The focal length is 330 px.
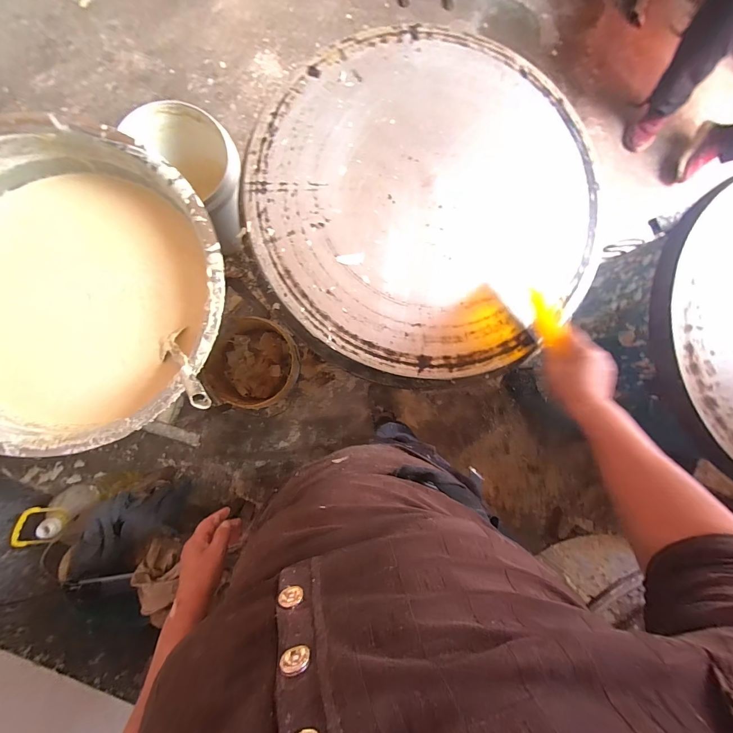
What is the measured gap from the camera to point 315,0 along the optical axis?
1362 millimetres

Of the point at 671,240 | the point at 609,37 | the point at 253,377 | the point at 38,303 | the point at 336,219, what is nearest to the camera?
the point at 336,219

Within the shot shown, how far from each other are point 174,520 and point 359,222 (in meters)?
0.89

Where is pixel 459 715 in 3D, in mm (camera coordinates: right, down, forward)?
(37, 139, 131)

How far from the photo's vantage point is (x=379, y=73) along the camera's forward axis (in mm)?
571

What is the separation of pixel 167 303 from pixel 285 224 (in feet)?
0.95

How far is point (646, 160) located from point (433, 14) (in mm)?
1105

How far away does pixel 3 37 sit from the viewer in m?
1.19

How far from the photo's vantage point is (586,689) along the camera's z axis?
0.14 meters

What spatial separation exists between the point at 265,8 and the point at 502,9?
1009 mm

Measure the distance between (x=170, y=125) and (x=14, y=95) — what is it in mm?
809

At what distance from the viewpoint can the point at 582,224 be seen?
593 millimetres

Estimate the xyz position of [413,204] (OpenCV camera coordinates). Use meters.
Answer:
(0.079, -0.272, 0.553)

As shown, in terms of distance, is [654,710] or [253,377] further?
[253,377]

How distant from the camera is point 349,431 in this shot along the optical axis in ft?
4.08

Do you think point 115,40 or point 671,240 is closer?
point 671,240

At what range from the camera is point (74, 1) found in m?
1.22

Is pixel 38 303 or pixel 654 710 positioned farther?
pixel 38 303

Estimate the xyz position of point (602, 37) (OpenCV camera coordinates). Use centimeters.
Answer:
(105.0, -146.0, 146.2)

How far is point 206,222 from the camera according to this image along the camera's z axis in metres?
0.56

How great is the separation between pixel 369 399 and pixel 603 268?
0.80 m

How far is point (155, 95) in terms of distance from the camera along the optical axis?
122.3cm

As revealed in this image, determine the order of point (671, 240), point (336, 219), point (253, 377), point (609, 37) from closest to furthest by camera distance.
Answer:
point (336, 219)
point (671, 240)
point (253, 377)
point (609, 37)
